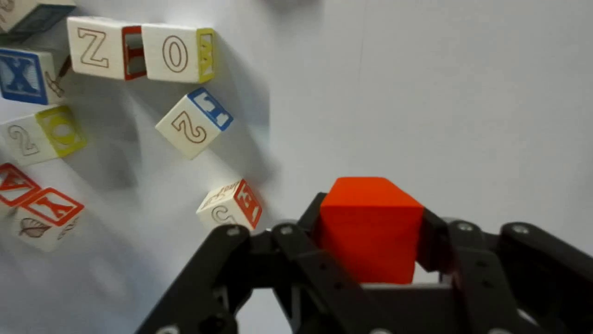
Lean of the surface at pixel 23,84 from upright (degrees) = 89
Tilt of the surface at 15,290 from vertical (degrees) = 90
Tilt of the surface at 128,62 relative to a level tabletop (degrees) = 87
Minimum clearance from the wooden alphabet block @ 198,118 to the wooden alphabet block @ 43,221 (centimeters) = 11.5
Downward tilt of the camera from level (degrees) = 65
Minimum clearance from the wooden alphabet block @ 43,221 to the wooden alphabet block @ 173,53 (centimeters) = 13.9
